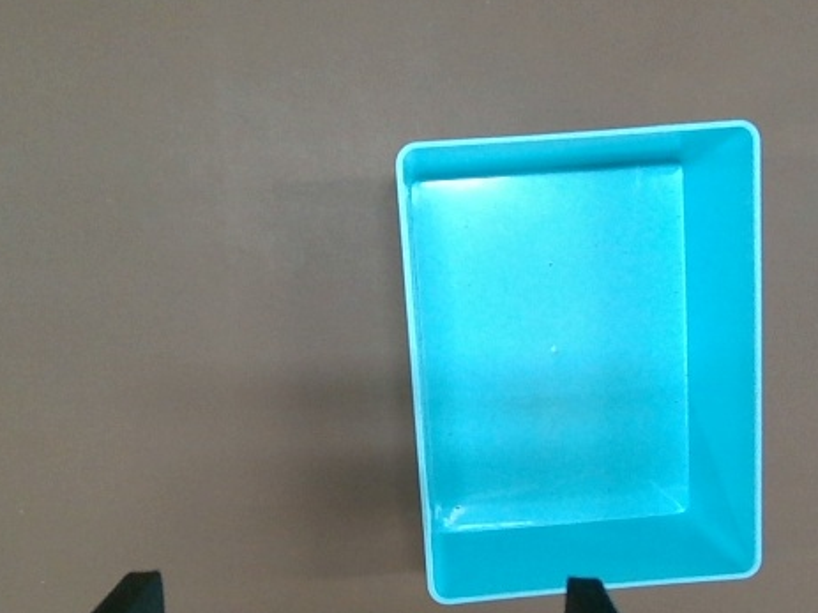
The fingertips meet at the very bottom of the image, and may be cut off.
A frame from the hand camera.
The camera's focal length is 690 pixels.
Figure out whether the blue box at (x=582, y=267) lies left or right of the hand.
[A] left
[B] right
B

Along the tool's pointing axis, how far past the tip is the blue box?
[A] 81.0 cm
[B] 20.4 cm
[C] 40.6 cm
[D] 10.2 cm
C

Q: Based on the wrist camera image, which vertical direction must the end effector shift to point directly at the blue box?
[A] down
[B] up
B

